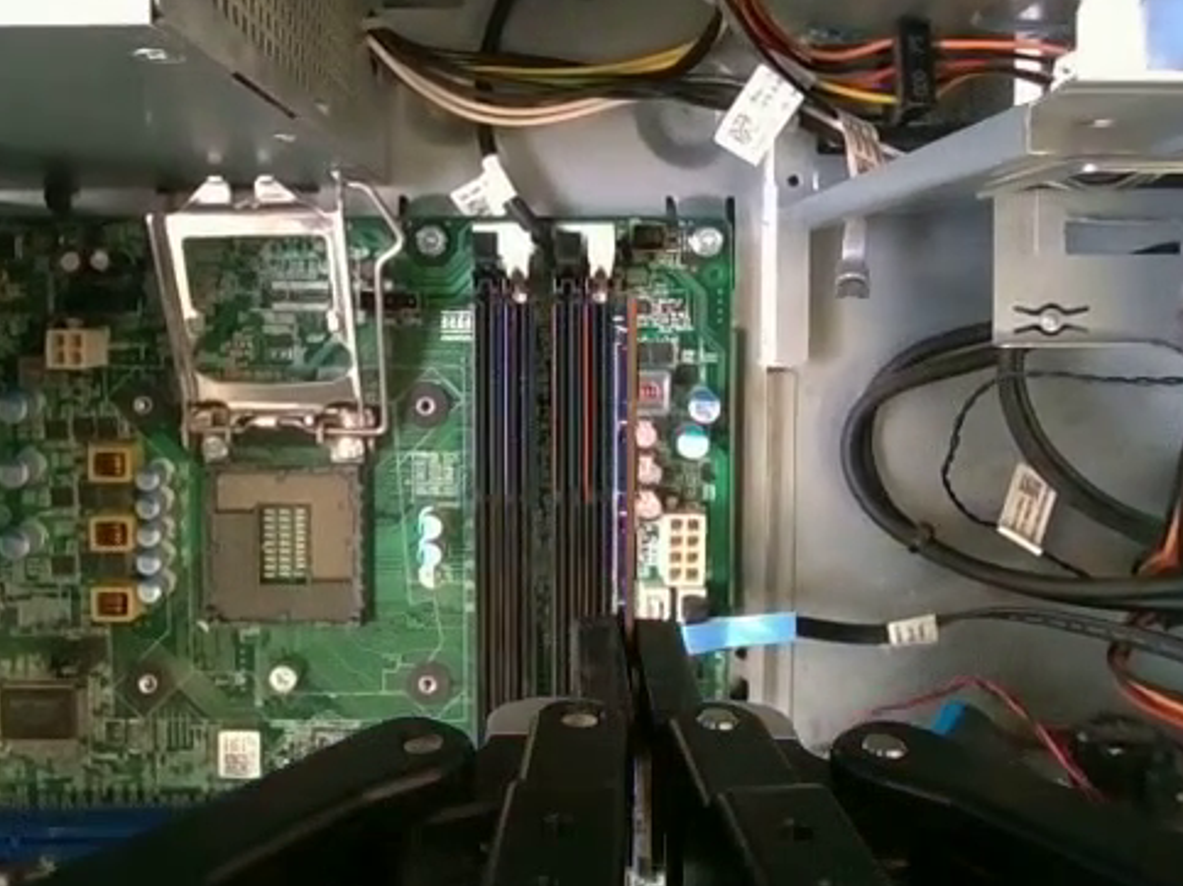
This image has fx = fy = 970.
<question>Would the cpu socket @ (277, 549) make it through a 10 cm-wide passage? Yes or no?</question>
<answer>yes</answer>
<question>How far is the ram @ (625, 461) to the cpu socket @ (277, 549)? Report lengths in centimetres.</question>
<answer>9.5 cm</answer>
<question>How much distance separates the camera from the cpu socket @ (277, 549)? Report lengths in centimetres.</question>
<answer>25.6 cm</answer>
